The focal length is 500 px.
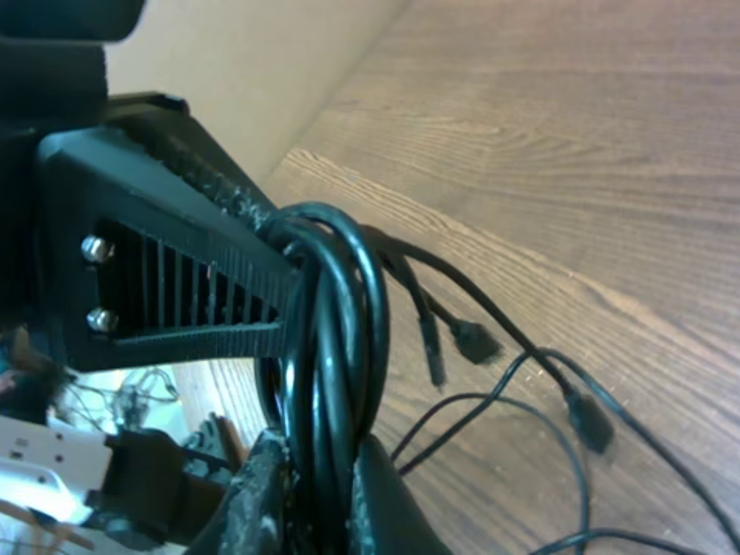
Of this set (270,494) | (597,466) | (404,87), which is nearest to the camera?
(270,494)

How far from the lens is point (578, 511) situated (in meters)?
0.330

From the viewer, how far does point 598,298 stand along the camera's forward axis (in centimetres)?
40.0

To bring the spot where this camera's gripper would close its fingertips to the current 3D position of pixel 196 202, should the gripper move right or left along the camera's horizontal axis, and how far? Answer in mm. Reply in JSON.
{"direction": "left", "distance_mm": 33}

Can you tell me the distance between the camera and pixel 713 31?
18.58 inches

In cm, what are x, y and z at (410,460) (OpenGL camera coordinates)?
(3.4, -15.5, -42.8)

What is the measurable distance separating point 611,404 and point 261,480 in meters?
0.339

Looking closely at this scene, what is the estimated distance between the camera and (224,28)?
842mm

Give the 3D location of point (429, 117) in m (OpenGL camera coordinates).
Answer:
(0.081, 0.221, -0.699)

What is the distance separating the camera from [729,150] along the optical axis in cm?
39.9

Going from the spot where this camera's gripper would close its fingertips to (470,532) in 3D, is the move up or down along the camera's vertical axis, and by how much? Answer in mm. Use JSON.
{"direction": "down", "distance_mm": 149}

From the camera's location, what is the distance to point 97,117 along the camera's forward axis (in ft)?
0.403

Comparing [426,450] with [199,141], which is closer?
[199,141]

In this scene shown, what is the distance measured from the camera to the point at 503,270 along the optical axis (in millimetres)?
474

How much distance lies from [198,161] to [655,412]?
33.0cm

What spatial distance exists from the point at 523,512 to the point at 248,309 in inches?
12.07

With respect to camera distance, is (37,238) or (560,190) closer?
(37,238)

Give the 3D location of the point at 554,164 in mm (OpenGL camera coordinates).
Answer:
(181, 112, -506)

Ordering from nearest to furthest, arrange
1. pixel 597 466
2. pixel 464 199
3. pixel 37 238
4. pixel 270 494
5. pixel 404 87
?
1. pixel 270 494
2. pixel 37 238
3. pixel 597 466
4. pixel 464 199
5. pixel 404 87

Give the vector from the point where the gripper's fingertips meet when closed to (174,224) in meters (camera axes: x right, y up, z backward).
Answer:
(-0.037, 0.046, -0.015)

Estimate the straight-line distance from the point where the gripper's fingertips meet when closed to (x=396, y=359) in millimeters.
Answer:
407

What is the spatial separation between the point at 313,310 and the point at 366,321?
12 mm

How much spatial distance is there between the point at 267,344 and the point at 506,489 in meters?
0.306

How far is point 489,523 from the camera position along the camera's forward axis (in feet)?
1.182

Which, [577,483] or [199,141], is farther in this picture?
[577,483]

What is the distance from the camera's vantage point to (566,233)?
17.80 inches

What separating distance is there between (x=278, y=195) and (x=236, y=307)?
78.9 cm
